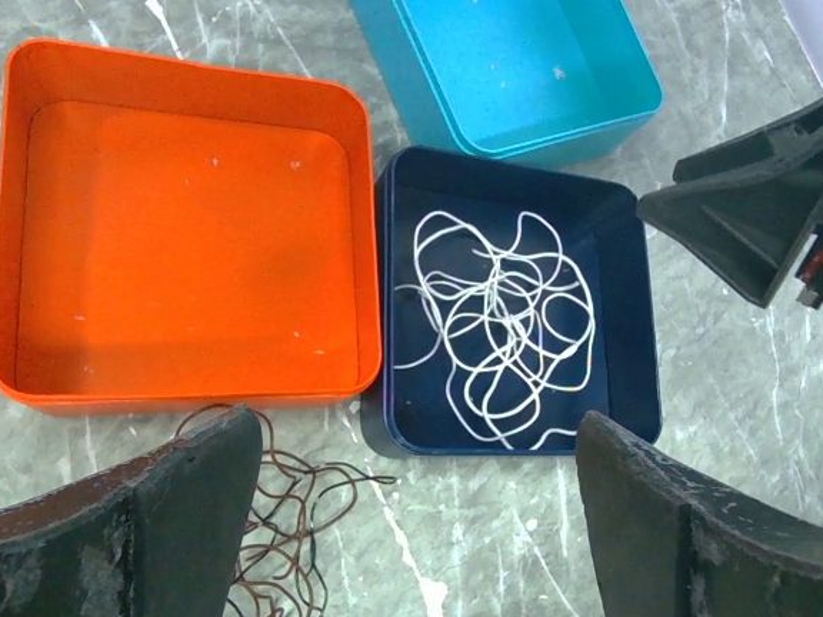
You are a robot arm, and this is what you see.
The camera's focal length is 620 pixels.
With the gripper held still, toward which side of the image should the orange tray at (183, 296) be moved to come in line with it? Answer: right
In the wrist camera image, does the dark blue tray at (470, 186) need to be moved right or left to be at the orange tray at (183, 296)? Answer: left
With respect to the orange tray at (183, 296), does the dark blue tray at (470, 186) appear down or up in the frame? Answer: up
